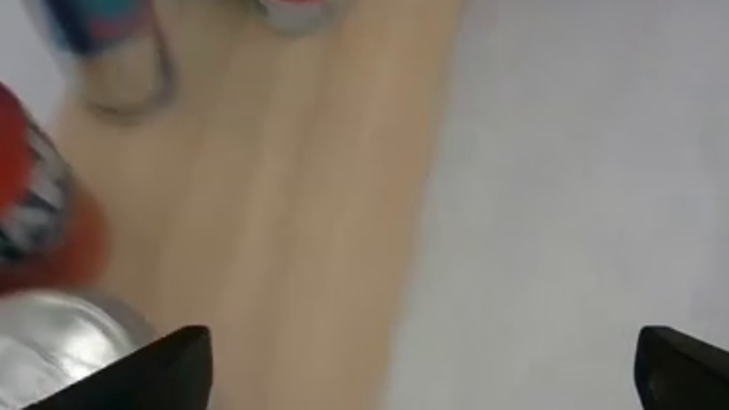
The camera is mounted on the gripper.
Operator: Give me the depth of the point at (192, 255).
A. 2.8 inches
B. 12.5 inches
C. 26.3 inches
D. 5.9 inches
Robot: B
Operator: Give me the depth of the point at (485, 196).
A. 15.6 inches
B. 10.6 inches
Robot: A
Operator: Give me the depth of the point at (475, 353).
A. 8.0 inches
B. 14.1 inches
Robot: B
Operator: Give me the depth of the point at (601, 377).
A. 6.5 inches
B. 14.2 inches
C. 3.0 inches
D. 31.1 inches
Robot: B
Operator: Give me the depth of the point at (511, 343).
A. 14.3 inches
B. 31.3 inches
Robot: A
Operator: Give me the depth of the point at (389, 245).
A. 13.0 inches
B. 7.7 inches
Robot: A
